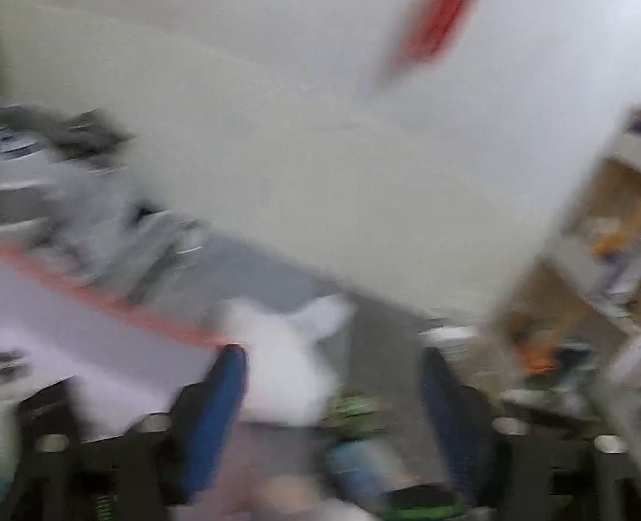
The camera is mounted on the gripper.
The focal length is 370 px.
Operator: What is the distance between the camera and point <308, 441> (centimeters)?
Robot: 38.7 cm.
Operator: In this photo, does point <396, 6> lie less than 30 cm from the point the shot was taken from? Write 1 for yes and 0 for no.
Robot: 0
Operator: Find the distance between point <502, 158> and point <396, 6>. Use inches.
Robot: 13.3 in.
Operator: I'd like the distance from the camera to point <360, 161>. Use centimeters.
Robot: 60.5 cm.
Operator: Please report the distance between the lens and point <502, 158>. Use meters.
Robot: 0.619 m.
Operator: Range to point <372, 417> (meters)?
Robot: 0.456 m.
